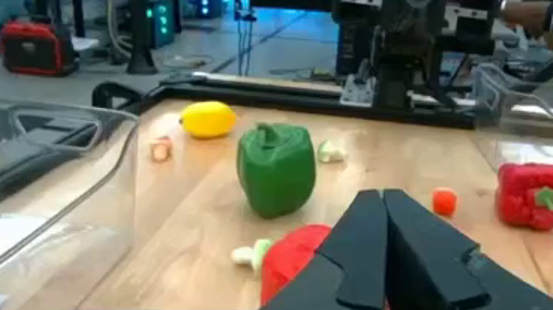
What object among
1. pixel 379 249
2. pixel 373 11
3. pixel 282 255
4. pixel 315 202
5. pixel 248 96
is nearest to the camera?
pixel 379 249

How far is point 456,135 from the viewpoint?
69.0cm

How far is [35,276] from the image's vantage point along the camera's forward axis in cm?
38.9

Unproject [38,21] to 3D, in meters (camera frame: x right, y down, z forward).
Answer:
(-1.946, -1.104, 4.197)

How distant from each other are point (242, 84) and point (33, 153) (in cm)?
46.4

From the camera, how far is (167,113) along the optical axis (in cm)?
73.8

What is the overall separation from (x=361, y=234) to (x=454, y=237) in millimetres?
16

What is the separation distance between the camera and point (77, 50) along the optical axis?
429.3 centimetres

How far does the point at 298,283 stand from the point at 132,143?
1.109 feet

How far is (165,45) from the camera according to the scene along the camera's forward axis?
14.823 ft

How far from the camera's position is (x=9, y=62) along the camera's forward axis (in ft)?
13.562

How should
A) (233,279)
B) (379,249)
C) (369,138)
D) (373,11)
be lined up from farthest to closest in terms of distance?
1. (369,138)
2. (373,11)
3. (233,279)
4. (379,249)

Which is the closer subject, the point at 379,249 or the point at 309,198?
the point at 379,249

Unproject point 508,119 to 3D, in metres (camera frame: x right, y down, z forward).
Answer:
(0.297, -0.046, 0.588)

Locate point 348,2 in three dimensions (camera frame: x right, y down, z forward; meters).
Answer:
(0.086, -0.182, 0.565)

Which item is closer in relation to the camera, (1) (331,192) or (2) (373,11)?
(1) (331,192)

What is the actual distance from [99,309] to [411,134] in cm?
48.2

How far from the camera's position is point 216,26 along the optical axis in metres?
5.148

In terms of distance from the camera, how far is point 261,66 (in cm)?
357.0

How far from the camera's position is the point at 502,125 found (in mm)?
592

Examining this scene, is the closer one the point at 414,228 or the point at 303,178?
the point at 414,228

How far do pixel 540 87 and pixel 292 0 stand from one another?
777mm

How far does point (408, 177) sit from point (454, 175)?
6.0 cm
